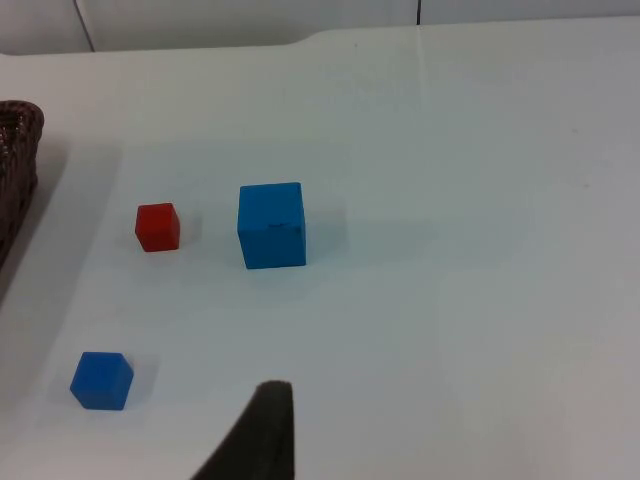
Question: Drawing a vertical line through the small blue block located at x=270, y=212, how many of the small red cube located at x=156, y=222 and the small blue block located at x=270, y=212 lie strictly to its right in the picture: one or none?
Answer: none

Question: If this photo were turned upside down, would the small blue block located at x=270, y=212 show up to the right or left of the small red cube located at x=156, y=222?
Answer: left

